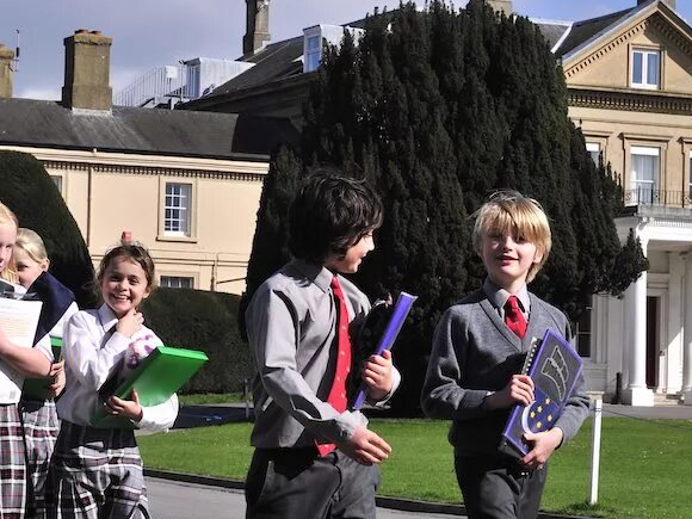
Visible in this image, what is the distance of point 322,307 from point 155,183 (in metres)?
51.1

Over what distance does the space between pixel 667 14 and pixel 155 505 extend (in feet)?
120

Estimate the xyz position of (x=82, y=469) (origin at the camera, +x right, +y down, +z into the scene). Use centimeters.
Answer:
(-104, 83, 758)

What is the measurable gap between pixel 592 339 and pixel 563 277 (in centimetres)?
1046

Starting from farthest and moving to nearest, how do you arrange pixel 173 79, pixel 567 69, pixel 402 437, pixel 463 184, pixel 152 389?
1. pixel 173 79
2. pixel 567 69
3. pixel 463 184
4. pixel 402 437
5. pixel 152 389

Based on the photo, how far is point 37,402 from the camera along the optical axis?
7349 mm

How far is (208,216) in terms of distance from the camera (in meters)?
57.8

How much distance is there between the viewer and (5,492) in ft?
23.4

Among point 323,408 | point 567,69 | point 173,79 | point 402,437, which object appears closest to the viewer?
point 323,408

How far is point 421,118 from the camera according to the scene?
134ft

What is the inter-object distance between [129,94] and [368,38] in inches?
1339

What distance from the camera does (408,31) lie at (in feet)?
135

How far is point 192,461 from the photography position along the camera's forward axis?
27.0 metres

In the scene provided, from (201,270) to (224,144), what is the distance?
418 centimetres

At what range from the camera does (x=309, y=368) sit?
613cm

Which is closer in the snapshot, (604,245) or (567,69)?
(604,245)

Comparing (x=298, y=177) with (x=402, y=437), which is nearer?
(x=402, y=437)

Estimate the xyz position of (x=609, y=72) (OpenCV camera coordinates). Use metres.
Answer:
(7.38, -5.26, 53.28)

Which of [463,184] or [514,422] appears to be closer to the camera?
[514,422]

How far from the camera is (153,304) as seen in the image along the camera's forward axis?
165 feet

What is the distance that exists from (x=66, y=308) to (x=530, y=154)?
35.2 m

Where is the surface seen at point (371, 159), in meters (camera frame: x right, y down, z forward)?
(0.54, -2.09, 39.81)

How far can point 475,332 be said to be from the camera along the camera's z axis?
6575 millimetres
